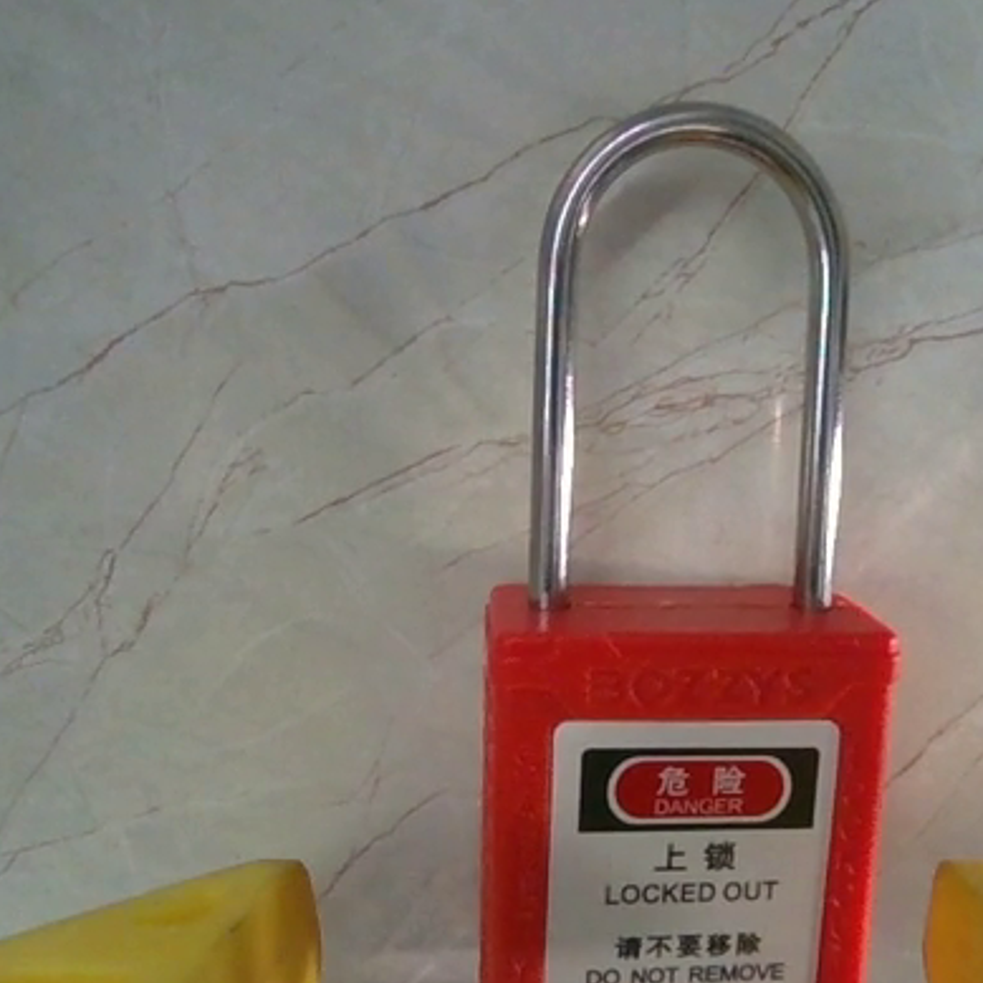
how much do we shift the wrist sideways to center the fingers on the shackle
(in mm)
My estimate is 5 mm to the right.

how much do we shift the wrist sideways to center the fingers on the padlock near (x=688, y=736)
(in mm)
My estimate is 6 mm to the right.

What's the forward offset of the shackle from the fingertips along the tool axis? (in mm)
Roughly 39 mm.

